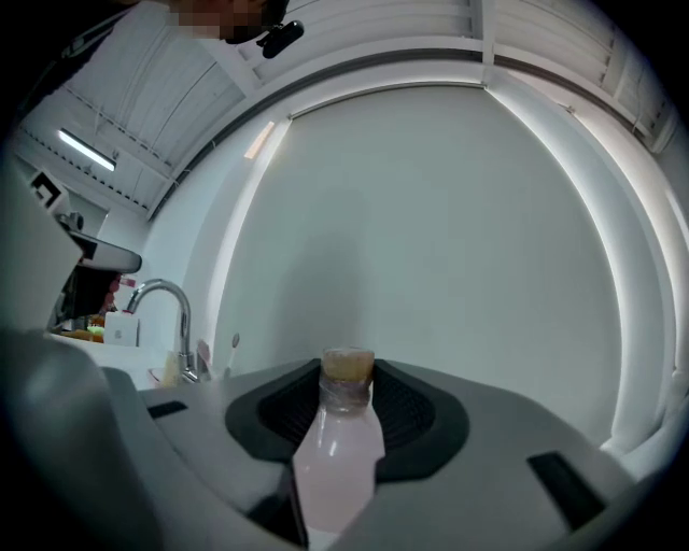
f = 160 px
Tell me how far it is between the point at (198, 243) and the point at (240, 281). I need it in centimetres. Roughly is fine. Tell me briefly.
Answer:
Around 24 cm, point to point.
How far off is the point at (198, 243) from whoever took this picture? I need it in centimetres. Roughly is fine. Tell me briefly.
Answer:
It's 51 cm away.
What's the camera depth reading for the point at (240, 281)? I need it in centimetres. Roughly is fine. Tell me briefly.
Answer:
Estimated at 56 cm.
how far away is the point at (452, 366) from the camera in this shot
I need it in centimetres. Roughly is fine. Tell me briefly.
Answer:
I'd estimate 28 cm.
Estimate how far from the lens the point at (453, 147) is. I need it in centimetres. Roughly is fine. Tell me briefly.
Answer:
Approximately 44 cm.
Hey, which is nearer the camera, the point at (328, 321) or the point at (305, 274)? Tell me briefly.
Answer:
I'd say the point at (328, 321).
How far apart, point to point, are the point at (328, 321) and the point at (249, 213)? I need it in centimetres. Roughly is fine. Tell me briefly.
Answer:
Best guess: 65 cm.
